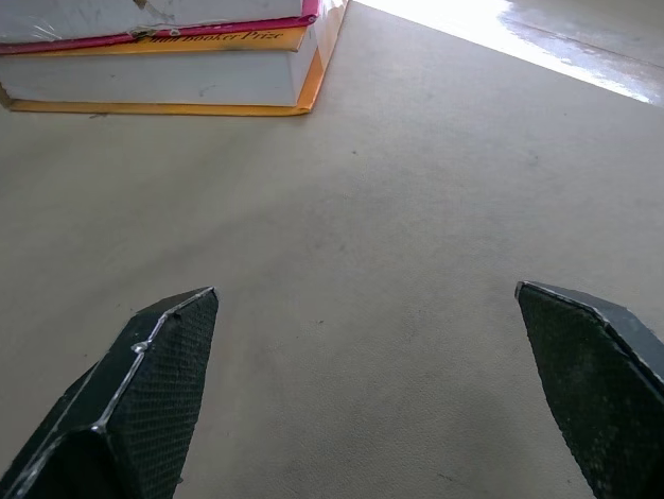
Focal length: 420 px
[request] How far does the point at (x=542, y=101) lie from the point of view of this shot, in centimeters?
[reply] around 20.9 centimeters
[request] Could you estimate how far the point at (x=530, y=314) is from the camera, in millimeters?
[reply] around 94 millimeters
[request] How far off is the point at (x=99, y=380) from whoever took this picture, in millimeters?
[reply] around 61 millimeters
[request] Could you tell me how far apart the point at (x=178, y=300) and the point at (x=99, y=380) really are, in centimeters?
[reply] around 2.6 centimeters
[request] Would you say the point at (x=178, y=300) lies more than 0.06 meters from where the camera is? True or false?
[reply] true
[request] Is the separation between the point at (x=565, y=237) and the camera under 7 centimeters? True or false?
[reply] false
